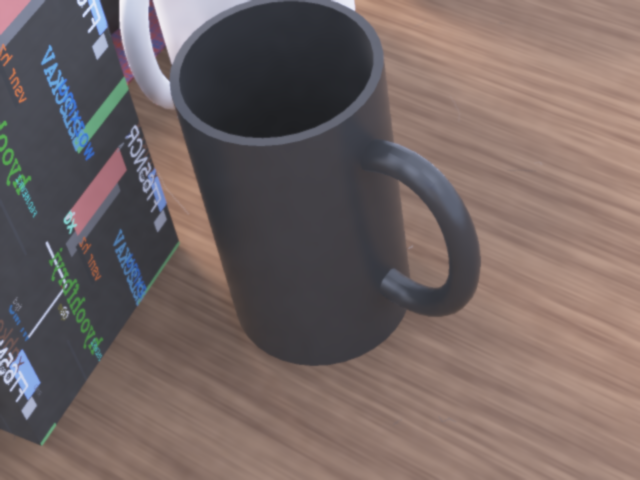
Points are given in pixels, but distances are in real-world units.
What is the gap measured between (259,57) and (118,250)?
3.49 inches

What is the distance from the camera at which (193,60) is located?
16.01 inches

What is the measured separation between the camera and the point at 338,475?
0.431m

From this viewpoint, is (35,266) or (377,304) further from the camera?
(377,304)

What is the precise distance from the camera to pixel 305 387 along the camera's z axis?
1.491ft

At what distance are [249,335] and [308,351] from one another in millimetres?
26

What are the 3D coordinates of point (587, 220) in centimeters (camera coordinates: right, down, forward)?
(9.9, -0.7, 48.5)

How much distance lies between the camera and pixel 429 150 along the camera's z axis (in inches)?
20.36

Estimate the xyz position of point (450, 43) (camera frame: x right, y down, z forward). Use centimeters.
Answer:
(5.5, -8.3, 55.4)

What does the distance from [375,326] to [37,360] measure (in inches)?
4.53

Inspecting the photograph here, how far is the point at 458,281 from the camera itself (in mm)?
405

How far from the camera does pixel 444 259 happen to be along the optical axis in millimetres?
482

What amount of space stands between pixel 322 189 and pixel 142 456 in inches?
4.78

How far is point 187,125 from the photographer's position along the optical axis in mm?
385

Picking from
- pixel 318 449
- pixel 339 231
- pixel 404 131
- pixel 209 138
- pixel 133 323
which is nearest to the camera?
pixel 209 138

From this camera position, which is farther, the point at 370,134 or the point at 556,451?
the point at 556,451

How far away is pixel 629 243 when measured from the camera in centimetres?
47.6
